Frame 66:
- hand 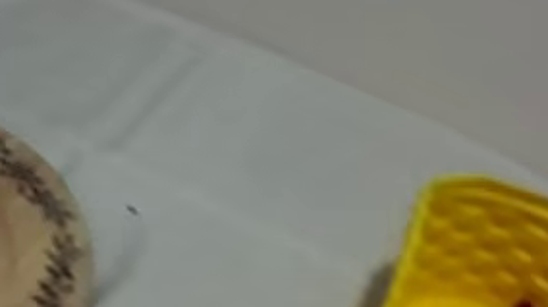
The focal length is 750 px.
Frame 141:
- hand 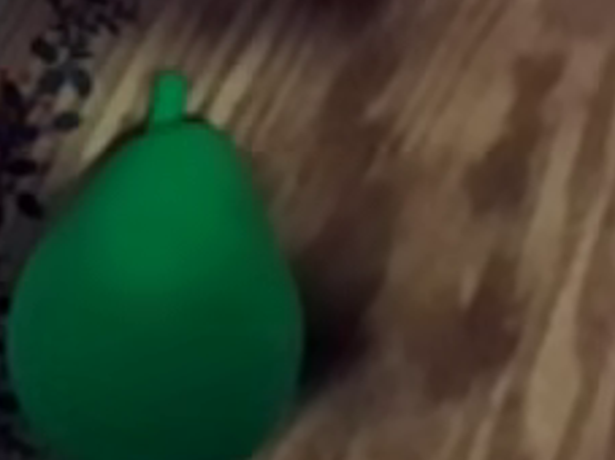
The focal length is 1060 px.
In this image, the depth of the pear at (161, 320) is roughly 20.5 centimeters.
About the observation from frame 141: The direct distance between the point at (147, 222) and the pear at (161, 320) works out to 2.0 centimeters.
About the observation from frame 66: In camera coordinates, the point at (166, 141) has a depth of 57.2 centimeters.
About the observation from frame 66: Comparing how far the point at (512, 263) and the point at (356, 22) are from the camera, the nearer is the point at (512, 263).
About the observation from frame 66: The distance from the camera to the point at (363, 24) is 65.8 centimeters.
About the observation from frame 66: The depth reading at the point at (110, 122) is 57.3 centimeters.
